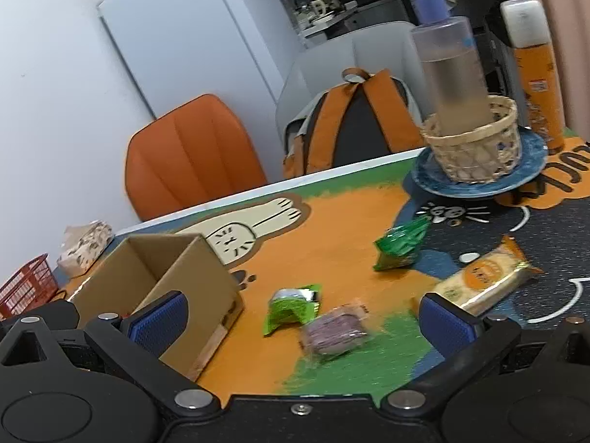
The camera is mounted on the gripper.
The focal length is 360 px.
Query: If you stood behind the camera looking the way it points, which hand would be on the side of the wicker basket seen at (471, 149): right or left?
Result: right
Query: Which way should the camera turn, left or right, for the darker green packet seen at (400, 246) to leave the frame before whatever is at the centre of the current view does?
Result: left
Query: If a printed copy of the photo were rotated by 180 degrees once, where would the orange-and-cream cracker pack seen at (485, 275) be, left or right?
Result: left
Query: With the camera turning leftward, would whatever is at the centre of the current view leave the shot later or earlier than the orange-and-cream cracker pack seen at (485, 275)?
Result: later
Query: Suppose the wicker basket seen at (471, 149) gets bumped leftward in the photo. Does that move it toward the centre?
Result: yes
Query: Which side of the blue plate seen at (432, 178) would you tap to send it away from the middle of the picture, right or left?
Result: left
